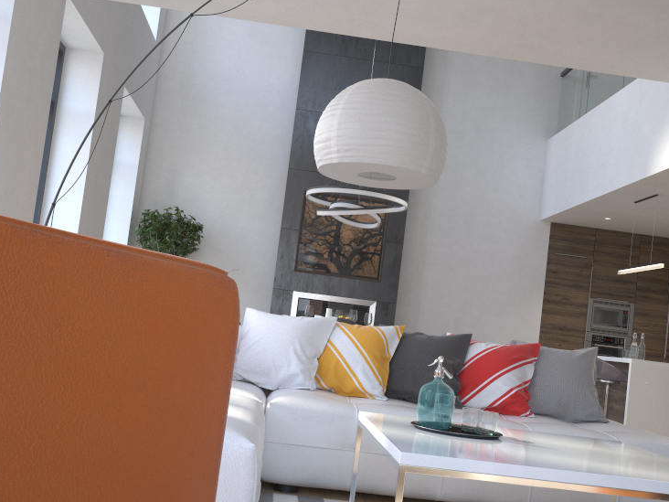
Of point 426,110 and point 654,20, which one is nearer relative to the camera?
point 426,110

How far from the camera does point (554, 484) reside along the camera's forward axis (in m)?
2.20

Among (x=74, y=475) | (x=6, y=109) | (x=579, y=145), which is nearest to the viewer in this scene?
(x=74, y=475)

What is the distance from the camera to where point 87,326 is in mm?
682

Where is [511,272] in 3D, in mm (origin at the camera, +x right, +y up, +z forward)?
(2241, -279, 10254)

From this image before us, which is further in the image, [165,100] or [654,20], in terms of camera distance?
[165,100]

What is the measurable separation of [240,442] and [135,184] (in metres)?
7.69

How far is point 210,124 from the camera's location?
1015 cm

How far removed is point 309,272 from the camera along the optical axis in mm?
9719

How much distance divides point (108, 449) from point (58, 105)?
7.12 m

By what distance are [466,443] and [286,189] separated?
24.4 ft

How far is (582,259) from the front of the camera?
33.9ft

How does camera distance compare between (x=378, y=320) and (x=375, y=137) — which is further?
(x=378, y=320)

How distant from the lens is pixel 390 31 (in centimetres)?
602

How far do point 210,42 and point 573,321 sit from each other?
18.9 feet

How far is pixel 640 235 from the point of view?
10.4 meters

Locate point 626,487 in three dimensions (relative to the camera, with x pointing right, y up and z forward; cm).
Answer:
(81, -65, 221)

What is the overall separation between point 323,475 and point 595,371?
1855 mm

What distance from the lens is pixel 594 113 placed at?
8906 millimetres

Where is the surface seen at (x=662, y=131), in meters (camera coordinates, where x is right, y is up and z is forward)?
(2.89, 1.06, 7.18)

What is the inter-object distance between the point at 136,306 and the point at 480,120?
1003cm

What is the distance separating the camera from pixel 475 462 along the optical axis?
2192mm

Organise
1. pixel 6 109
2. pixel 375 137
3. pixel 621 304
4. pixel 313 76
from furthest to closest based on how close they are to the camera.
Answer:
1. pixel 621 304
2. pixel 313 76
3. pixel 6 109
4. pixel 375 137
